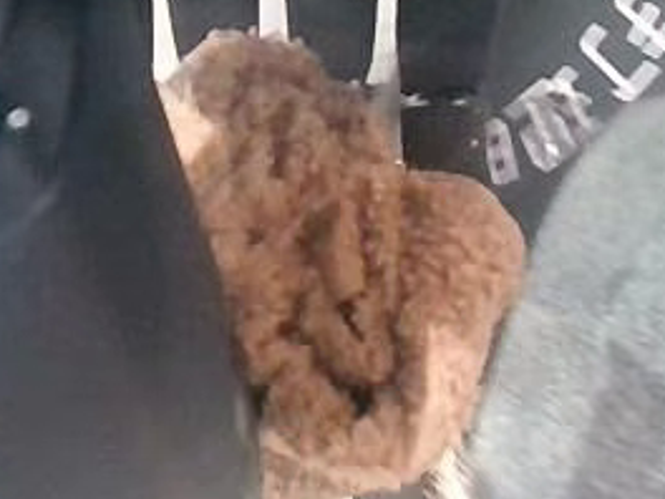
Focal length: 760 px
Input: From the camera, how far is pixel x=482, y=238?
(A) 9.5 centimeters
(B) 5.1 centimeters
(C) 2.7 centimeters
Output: A
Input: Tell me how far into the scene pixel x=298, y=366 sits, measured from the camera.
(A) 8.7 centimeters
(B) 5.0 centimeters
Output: A
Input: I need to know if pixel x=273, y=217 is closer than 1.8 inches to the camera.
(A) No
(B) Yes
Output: A
